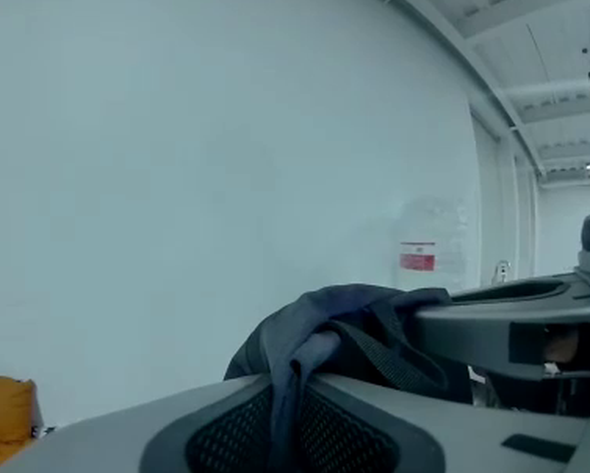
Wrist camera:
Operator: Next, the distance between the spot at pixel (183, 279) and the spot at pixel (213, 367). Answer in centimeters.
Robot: 27.8
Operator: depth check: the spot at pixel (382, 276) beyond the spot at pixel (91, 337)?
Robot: Yes.
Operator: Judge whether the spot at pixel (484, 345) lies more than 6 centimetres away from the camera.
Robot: Yes.
